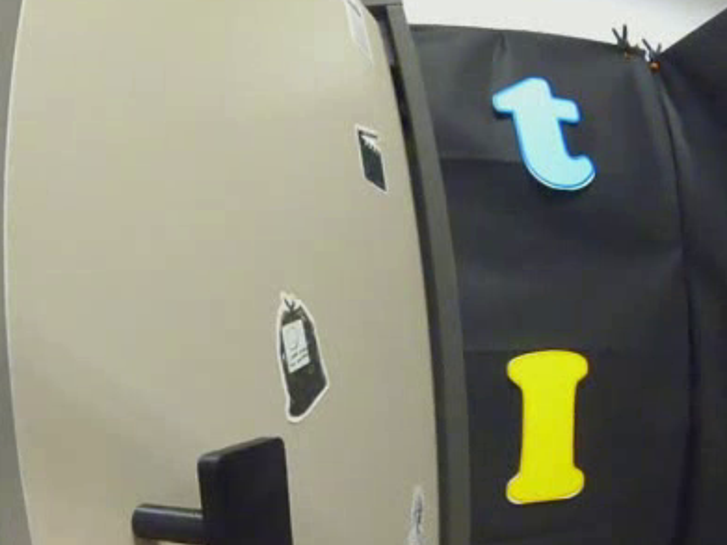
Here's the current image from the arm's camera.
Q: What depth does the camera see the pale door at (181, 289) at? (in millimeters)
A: Roughly 156mm
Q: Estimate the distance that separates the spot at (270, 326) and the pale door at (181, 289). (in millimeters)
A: Roughly 48mm
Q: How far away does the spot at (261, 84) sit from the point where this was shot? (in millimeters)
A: Roughly 228mm
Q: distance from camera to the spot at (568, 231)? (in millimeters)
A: Roughly 1089mm
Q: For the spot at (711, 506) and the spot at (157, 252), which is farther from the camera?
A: The spot at (711, 506)
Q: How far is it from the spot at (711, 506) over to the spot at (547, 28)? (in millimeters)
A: Roughly 1195mm
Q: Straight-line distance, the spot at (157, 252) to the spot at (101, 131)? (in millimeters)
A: Roughly 39mm
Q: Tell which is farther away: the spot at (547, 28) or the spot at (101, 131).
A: The spot at (547, 28)
